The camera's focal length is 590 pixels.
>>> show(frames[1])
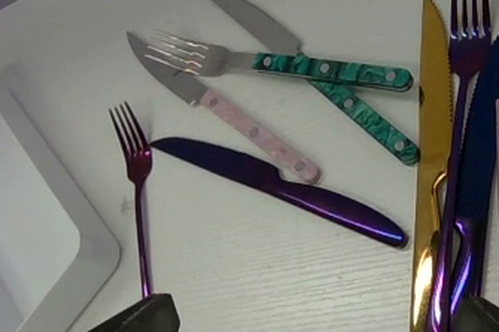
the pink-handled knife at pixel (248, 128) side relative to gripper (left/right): Left
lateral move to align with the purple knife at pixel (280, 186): 2.1 cm to the left
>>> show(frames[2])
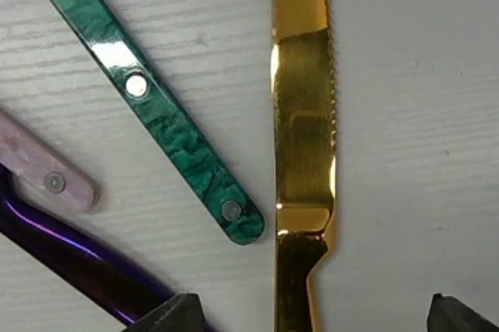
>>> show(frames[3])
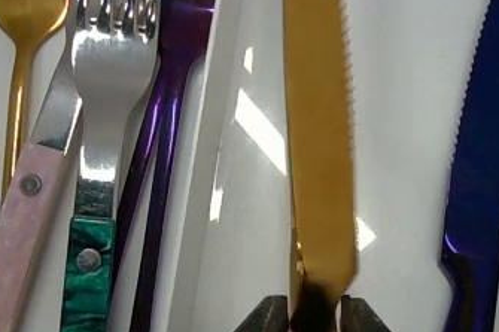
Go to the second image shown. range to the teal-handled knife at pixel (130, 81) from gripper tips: 8.6 cm
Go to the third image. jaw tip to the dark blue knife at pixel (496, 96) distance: 9.0 cm
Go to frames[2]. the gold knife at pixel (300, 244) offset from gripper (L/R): 0.4 cm to the left
